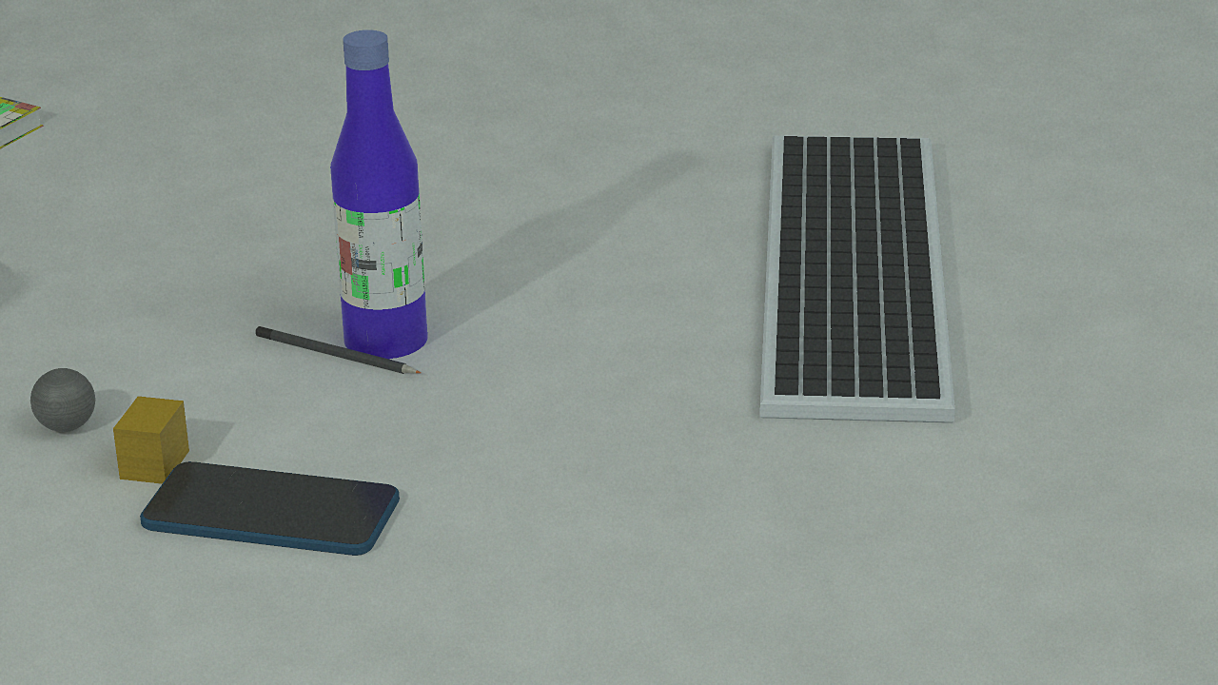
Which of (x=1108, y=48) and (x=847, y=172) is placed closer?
(x=847, y=172)

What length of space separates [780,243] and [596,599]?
458mm

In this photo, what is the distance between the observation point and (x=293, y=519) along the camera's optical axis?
1545 mm

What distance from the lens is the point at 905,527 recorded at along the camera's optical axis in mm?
1541

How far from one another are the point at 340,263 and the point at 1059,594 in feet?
1.834

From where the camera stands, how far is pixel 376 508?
5.101 ft

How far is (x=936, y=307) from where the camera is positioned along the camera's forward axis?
1.763m

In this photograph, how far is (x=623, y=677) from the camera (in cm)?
141.0

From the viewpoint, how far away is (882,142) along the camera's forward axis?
2.005m

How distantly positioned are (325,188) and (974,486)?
0.652 m

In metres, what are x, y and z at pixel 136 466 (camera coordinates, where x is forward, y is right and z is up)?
(1.597, -0.307, -0.081)

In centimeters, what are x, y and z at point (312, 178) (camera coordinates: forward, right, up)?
(200.2, -24.1, 13.4)

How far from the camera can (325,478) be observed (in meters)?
1.587

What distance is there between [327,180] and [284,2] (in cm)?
40.6

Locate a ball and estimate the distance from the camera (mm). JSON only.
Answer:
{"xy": [63, 400], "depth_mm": 1633}

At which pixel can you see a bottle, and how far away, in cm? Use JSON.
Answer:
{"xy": [377, 211], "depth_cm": 168.2}

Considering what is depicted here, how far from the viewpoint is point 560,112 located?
2109mm

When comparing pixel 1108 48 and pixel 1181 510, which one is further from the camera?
pixel 1108 48

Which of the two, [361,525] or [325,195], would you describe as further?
[325,195]
